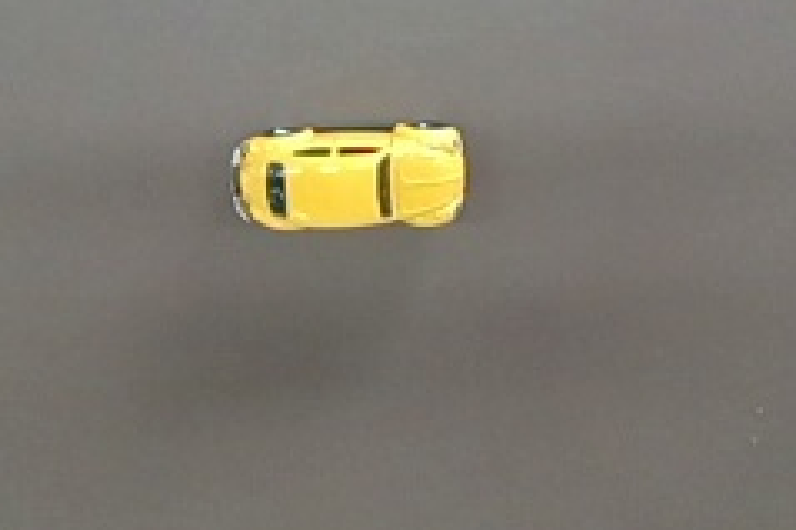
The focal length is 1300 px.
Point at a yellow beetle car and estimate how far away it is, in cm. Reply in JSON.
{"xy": [378, 175], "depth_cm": 59.1}
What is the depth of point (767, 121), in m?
0.62
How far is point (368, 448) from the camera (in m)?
0.66
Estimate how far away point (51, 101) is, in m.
0.62
